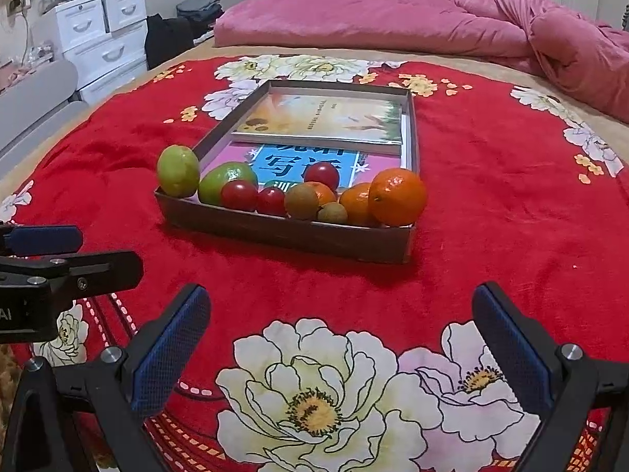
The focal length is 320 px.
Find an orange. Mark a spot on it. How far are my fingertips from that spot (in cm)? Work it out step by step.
Where the fingertips would meet: pixel (346, 280), depth ~ 12.9 cm
Orange: pixel (397, 191), depth ~ 20.6 cm
Forward = object depth - fingertip depth = 20.6 - 12.9 = 7.7 cm
Right of the fingertips ~ 3.4 cm
Down from the fingertips ~ -3.7 cm
Straight-line distance = sqrt(forward**2 + right**2 + down**2) = sqrt(7.7**2 + 3.4**2 + (-3.7)**2) = 9.2 cm
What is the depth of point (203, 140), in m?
0.324
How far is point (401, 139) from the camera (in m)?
0.359
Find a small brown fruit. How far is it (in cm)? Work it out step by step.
Position in the image: (302, 198)
Edge pixels: (301, 183), (301, 219)
Apparent span = 219 - 183 = 36 px
Real span ~ 2.6 cm
Distance = focal length * real span / apparent span = 320 * 2.6 / 36 = 23.1 cm
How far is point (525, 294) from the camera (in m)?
0.199
